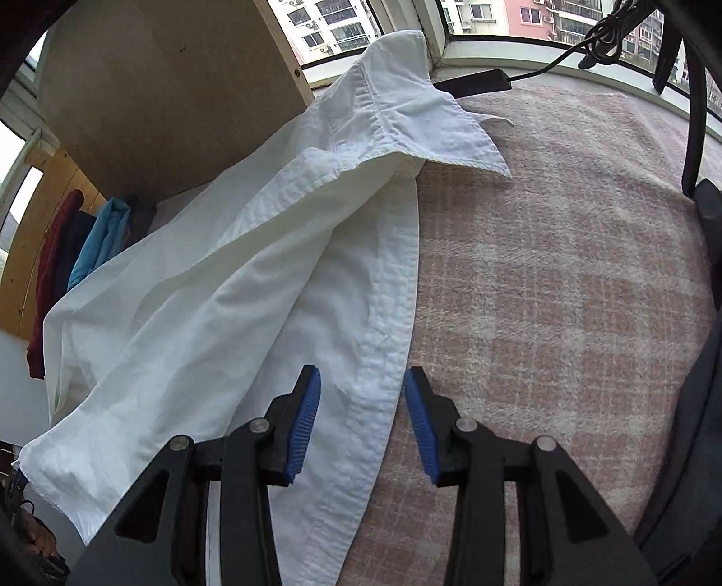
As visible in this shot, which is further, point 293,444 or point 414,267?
point 414,267

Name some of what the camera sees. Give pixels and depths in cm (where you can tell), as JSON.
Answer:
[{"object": "button placket", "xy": [387, 325], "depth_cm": 14.2}, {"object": "shirt", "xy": [235, 280]}]

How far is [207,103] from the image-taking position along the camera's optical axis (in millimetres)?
181

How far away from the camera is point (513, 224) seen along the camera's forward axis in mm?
133

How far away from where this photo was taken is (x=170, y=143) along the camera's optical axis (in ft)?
0.741

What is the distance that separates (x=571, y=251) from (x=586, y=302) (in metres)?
0.028

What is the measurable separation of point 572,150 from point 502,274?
0.116m

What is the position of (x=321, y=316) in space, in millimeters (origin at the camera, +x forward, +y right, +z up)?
(156, -23, -9)

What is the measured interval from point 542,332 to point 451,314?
0.154ft

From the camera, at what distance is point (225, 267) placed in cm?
15.9

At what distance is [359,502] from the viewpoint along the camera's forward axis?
11.4 cm

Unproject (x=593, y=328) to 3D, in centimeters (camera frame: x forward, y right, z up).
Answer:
(10.0, 11.3, -1.4)

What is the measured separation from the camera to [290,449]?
72 millimetres

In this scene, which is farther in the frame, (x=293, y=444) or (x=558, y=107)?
(x=558, y=107)

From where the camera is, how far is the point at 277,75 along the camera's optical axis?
0.493 ft

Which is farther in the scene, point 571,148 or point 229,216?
point 229,216

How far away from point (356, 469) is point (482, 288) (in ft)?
0.362

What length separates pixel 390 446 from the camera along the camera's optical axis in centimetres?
11.9
